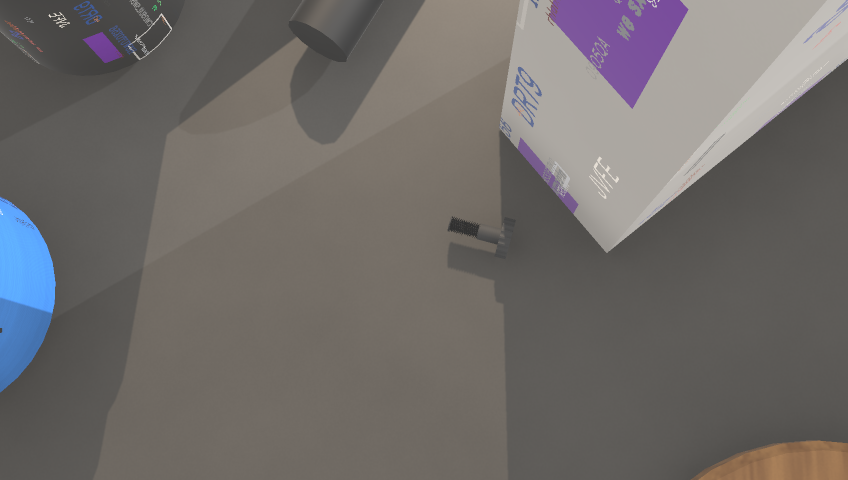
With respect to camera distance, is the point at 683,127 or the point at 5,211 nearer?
the point at 683,127

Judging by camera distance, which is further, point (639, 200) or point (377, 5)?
point (377, 5)

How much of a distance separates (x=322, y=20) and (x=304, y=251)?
0.082m

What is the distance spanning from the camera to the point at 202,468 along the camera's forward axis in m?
0.320

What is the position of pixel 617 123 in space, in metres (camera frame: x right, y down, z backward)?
(0.050, -0.030, -0.240)

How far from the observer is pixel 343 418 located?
32.2cm

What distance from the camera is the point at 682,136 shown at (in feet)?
0.696

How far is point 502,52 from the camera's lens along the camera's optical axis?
34.8 cm

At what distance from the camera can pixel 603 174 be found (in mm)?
277

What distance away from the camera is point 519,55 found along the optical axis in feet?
0.885

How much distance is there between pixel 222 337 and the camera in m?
0.329

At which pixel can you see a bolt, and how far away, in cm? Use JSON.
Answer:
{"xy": [486, 233], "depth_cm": 32.4}

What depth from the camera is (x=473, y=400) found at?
0.322 m

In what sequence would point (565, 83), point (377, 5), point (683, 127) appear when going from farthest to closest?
point (377, 5), point (565, 83), point (683, 127)

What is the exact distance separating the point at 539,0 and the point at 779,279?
0.156 m

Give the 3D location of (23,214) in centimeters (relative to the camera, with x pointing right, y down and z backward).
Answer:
(-14.3, -0.9, -33.0)

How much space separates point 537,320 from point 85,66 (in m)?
0.187

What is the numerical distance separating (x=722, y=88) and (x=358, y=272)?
176mm
